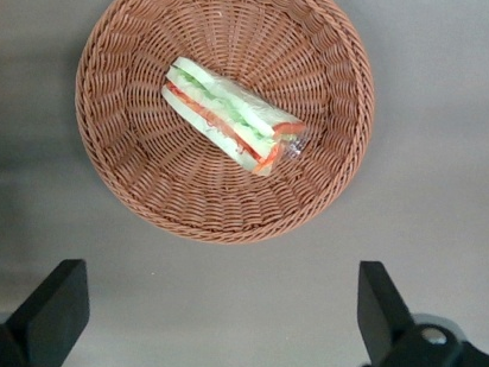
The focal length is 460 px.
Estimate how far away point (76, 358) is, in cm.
60.9
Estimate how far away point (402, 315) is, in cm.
11.5
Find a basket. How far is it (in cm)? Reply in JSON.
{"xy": [246, 18], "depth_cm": 46.7}
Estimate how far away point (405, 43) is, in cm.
49.1
